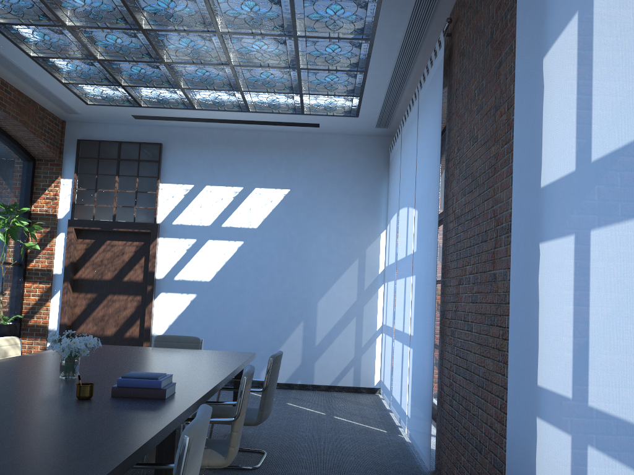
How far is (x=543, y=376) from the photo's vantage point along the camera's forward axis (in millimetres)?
2309

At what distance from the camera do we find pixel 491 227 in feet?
11.1

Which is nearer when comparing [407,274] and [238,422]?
[238,422]

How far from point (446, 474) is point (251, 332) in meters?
4.68

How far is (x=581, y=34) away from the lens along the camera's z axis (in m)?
2.12

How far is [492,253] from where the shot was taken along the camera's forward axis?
3.34 meters

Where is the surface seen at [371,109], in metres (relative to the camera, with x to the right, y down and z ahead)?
(0.74, -2.04, 7.44)

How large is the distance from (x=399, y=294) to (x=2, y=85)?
18.7ft

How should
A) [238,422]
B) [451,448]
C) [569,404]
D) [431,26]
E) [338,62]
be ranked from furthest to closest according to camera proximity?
[338,62] > [431,26] > [451,448] > [238,422] > [569,404]

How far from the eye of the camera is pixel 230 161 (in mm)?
8610

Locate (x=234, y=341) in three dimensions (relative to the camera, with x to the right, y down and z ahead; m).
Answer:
(-1.27, 1.26, 8.41)

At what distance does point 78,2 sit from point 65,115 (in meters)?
3.69

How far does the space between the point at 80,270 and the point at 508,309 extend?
7290mm

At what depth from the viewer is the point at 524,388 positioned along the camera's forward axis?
2524 millimetres

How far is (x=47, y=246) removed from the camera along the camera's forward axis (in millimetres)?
8478

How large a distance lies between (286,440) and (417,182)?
2.94m

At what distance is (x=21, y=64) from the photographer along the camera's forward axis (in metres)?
6.50

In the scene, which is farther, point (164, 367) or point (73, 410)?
point (164, 367)

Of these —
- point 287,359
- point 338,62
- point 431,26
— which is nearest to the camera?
point 431,26

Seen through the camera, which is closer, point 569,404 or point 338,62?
point 569,404

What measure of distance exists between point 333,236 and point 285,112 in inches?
78.8

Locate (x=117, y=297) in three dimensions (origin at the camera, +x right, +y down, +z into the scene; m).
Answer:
(-3.09, 0.59, 8.52)

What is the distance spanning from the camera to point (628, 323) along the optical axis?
1693 millimetres
